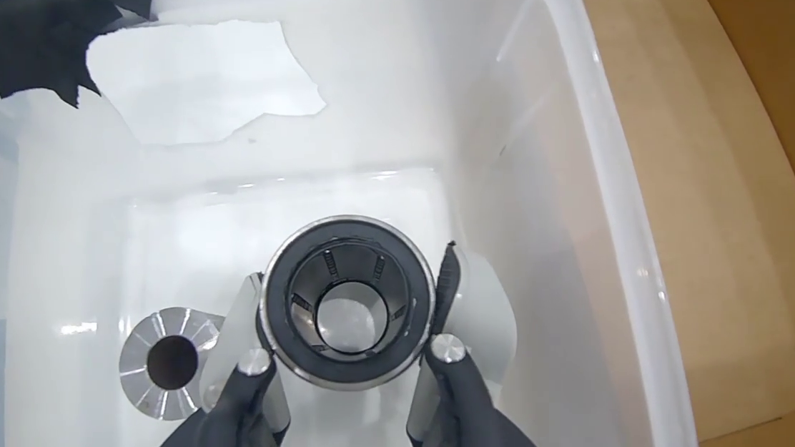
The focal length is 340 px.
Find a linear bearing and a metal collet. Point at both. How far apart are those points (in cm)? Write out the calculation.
Linear bearing: at (281, 312), depth ≈ 10.0 cm
Metal collet: at (136, 340), depth ≈ 11.7 cm
Difference across the image ≈ 5.6 cm
Depth difference = 11.7 − 10.0 = 1.7 cm
Total distance = √(difference across the image² + depth difference²) = √(5.6² + 1.7²) = 5.9 cm
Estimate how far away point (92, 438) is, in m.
0.156
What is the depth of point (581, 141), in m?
0.083
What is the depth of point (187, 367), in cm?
11.6
